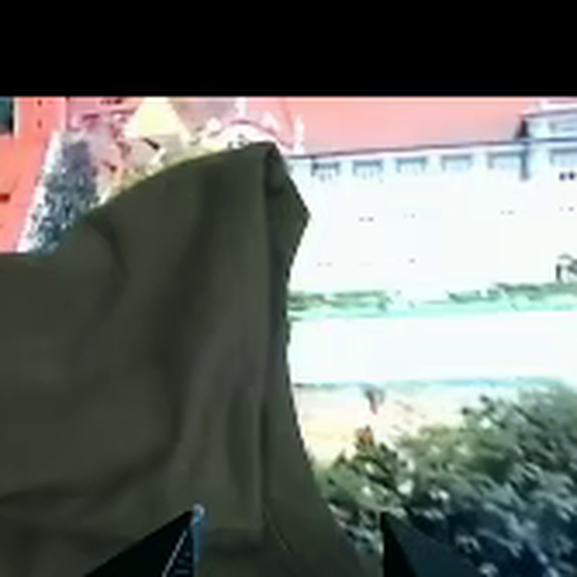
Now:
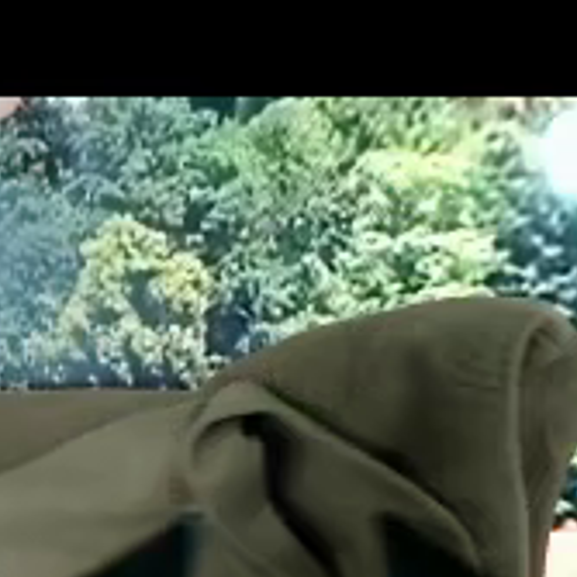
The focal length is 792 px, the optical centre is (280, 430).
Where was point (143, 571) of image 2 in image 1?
on the gripper
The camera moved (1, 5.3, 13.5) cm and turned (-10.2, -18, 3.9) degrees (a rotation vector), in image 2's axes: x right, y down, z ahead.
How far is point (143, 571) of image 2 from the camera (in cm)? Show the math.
In image 1: it moves with the camera, so can't triangulate
Depth by eye ≈ 15.7 cm
